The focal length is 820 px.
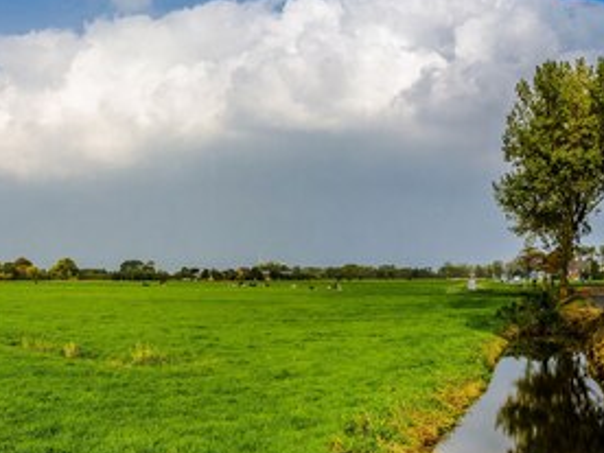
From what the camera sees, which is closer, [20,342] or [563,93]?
[20,342]

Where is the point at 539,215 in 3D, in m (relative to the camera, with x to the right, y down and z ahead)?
(19.39, -0.78, 73.79)

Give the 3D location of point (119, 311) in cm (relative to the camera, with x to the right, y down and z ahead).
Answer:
(-1486, 697, 6521)

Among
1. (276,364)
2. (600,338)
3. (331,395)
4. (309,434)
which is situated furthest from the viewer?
(600,338)

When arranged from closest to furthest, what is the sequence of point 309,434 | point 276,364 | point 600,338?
point 309,434, point 276,364, point 600,338

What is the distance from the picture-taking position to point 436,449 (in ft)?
80.2

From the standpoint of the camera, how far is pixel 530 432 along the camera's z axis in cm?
2798

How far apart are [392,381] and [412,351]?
30.2 feet

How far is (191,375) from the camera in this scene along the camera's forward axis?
2970 centimetres

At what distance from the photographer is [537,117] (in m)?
71.3

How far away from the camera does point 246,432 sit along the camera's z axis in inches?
797

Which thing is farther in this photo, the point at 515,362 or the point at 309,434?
the point at 515,362

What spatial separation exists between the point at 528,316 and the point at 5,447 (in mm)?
49055

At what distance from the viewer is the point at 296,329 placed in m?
51.1

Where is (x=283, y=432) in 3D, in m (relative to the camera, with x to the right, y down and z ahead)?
(-0.49, 5.09, 20.33)

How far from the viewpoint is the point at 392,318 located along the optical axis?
61.1 m

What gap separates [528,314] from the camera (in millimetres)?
61412

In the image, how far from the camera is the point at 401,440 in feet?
72.3

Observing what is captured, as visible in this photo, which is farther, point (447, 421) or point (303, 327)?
point (303, 327)

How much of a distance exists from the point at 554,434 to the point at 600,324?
24.6 metres

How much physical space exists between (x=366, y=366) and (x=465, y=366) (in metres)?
5.36

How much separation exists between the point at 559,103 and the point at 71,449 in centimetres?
6052

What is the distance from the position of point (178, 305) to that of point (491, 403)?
48785 mm
